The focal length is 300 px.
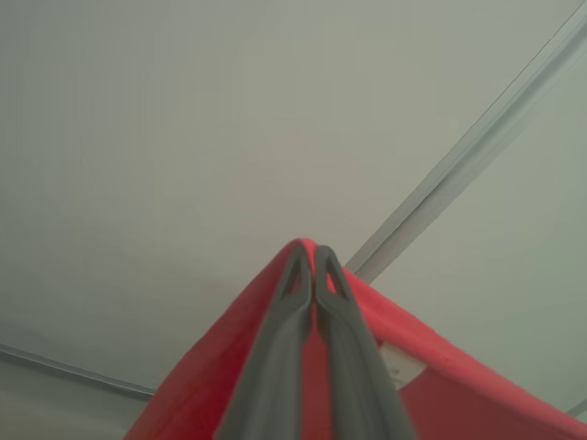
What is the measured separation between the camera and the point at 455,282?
53.2 cm

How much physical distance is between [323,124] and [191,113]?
0.148 meters

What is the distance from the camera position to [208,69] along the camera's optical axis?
312mm

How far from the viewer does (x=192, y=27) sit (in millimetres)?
293

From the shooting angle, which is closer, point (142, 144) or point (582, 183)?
point (142, 144)

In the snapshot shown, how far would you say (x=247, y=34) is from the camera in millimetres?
303

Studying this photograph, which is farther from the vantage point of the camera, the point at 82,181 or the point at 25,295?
the point at 25,295

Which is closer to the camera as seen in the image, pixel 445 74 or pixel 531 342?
pixel 445 74

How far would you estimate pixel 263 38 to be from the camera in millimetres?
306

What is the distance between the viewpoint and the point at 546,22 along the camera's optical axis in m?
0.350

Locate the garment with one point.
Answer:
(464, 379)

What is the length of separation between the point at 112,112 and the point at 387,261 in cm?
42.8

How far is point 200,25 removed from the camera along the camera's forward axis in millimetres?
294

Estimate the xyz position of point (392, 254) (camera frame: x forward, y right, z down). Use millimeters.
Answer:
(491, 162, 57)

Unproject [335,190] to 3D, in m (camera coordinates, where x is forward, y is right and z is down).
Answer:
(0.405, 0.056, -0.040)

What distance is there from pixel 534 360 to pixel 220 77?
2.873ft

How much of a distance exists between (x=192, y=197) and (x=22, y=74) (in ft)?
0.661

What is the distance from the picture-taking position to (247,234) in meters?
0.420
